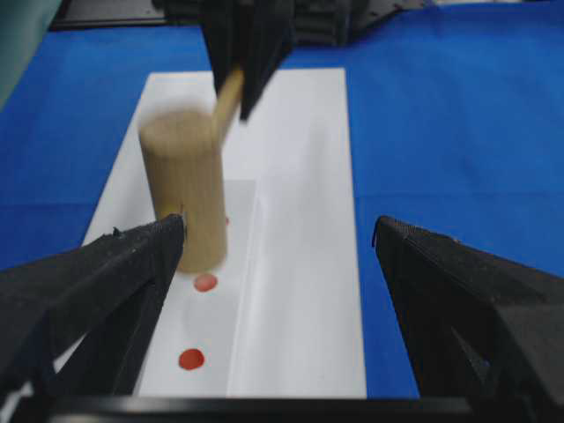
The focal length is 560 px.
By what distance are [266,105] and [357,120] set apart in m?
0.10

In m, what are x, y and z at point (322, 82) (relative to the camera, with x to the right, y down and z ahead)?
(0.054, -0.136, 0.606)

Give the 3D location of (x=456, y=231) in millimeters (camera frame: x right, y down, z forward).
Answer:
(147, 18, 451)

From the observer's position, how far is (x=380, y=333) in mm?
384

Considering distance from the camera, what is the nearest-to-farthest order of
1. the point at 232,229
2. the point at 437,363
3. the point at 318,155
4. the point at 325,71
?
the point at 437,363, the point at 232,229, the point at 318,155, the point at 325,71

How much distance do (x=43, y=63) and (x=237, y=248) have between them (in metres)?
0.42

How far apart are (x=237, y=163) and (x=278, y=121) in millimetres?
73

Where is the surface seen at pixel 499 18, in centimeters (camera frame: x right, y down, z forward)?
(27.9, -23.4, 68.9)

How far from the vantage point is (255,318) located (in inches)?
15.52

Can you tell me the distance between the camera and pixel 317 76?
0.62 metres

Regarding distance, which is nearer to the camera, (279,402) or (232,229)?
(279,402)

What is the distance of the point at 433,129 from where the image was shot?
0.55m

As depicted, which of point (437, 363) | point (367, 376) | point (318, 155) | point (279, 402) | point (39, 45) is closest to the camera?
point (279, 402)

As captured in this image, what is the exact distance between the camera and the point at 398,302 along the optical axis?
0.14 meters

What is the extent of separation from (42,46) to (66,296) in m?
0.70

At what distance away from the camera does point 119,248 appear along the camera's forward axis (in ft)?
0.42

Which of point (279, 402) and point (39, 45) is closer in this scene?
point (279, 402)

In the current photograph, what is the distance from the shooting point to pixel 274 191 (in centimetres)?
48.7

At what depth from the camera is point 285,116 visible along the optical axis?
0.56 metres

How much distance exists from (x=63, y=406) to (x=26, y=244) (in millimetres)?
403

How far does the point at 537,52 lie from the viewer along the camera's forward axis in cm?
63.1

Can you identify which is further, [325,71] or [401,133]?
[325,71]

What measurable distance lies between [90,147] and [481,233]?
37.1 centimetres
